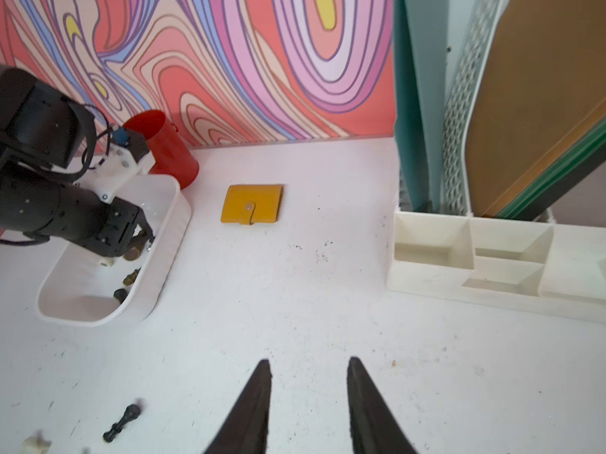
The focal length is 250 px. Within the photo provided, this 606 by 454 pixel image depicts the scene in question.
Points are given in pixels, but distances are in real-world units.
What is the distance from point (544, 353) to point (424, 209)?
0.206 m

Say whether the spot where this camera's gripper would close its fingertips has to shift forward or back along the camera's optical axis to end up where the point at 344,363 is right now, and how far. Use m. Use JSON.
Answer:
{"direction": "forward", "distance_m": 0.227}

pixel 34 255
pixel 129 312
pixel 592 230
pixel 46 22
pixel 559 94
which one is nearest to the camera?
pixel 559 94

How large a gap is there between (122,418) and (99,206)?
0.248m

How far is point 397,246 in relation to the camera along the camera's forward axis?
0.359 meters

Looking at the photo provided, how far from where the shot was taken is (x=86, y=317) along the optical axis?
413mm

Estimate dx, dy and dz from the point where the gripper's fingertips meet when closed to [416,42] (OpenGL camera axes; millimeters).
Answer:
(83, 181, -95)

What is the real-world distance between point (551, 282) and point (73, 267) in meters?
0.694

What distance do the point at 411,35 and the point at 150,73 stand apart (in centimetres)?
52.4

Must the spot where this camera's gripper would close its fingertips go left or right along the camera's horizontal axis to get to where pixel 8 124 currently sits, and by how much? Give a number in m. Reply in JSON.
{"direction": "left", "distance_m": 0.242}

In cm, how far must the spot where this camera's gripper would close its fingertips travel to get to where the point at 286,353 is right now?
27.0

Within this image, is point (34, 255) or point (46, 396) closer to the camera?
point (46, 396)

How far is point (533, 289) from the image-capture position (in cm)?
29.0

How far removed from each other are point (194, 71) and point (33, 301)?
1.581ft

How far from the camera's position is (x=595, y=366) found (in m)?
0.274

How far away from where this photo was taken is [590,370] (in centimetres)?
27.3

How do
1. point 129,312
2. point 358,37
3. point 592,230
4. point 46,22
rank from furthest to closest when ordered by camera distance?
point 46,22 → point 358,37 → point 129,312 → point 592,230

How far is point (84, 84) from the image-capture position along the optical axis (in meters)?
0.546

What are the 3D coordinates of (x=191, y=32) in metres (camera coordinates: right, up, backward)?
(-0.191, 0.312, -0.442)

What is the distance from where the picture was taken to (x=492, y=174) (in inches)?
11.66

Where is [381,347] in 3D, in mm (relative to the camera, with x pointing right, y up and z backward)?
(101, -145, -323)

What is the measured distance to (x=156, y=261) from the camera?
1.317 feet

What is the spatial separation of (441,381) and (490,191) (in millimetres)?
218

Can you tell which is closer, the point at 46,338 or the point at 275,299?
the point at 275,299

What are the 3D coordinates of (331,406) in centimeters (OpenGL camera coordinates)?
(3.5, -19.9, -30.3)

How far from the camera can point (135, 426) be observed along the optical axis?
331 millimetres

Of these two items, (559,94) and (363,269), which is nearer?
(559,94)
